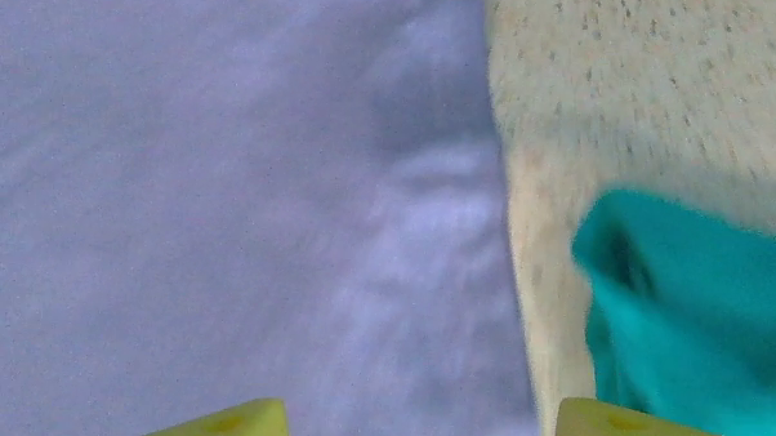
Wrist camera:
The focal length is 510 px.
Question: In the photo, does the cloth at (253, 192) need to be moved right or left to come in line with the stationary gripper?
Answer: right

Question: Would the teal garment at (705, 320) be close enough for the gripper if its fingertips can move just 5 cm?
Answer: no

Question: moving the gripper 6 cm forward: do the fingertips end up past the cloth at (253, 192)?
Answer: no

